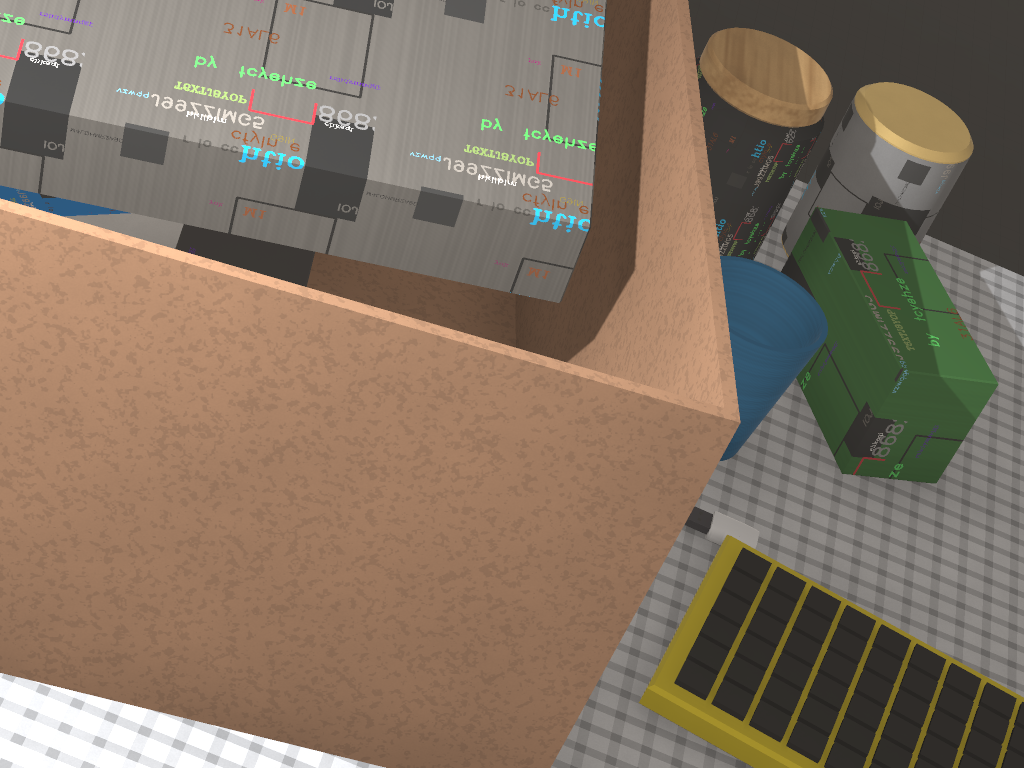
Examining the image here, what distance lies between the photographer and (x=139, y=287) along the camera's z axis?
0.849 metres

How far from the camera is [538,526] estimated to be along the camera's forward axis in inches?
36.22

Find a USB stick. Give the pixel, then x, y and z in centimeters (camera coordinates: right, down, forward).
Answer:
(721,527), at (10.3, 7.1, 119.1)

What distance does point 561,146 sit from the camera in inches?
41.27

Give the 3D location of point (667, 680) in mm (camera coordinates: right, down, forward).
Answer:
(70, 133, 1084)

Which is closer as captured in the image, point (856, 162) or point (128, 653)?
point (128, 653)

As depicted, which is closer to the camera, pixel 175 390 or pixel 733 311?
pixel 175 390

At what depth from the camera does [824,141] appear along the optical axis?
3527 mm

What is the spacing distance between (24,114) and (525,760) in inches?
13.27

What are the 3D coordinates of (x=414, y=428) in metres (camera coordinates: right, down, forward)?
(-0.036, 0.016, 0.890)

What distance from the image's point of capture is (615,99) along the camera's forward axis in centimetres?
119.4

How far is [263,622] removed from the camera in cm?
95.1

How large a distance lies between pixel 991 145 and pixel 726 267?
8.424 ft

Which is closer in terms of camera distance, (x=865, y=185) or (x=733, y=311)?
(x=733, y=311)

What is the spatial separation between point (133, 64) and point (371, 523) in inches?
9.36

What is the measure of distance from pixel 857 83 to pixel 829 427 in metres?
2.487

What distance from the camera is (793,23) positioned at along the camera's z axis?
12.419 ft

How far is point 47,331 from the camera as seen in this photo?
0.861 meters
